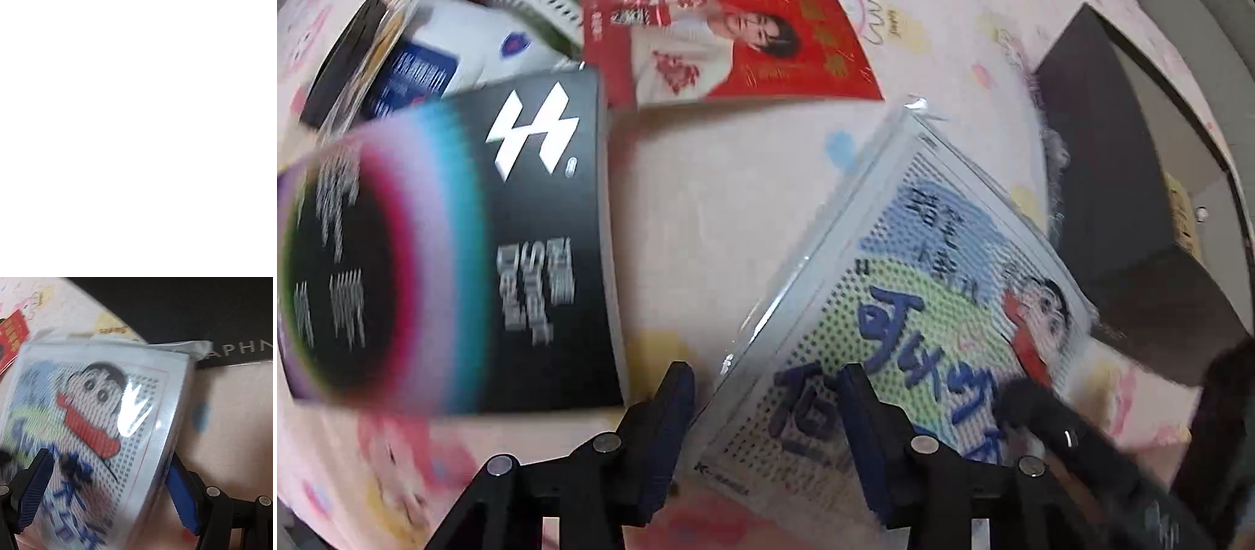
distance from camera to the pink blanket at [251, 405]? Use a full sentence.
Answer: From the viewpoint of this photo, the pink blanket at [251, 405] is 0.108 m away.
How far does the spot at [111, 366] lie from the point of view of this shot? Tell me briefly.
Answer: The depth at the spot at [111, 366] is 0.122 m.
Looking at this photo, would you say the spot at [156, 388] is nearer to the camera than the spot at [58, 454]? Yes or no?
Answer: Yes
Based on this photo, what's the distance between the pink blanket at [251, 405] and the spot at [58, 454]? Use a full sentence.
Answer: Taking depth into account, the pink blanket at [251, 405] and the spot at [58, 454] are 0.134 m apart.
I'd like the distance from the camera to the spot at [137, 401]. Use a full sentence.
Answer: The spot at [137, 401] has a depth from the camera of 0.111 m.
Estimate how far from the lens the spot at [227, 344] is. Use a full sentence.
Answer: Judging by eye, the spot at [227, 344] is 0.096 m from the camera.
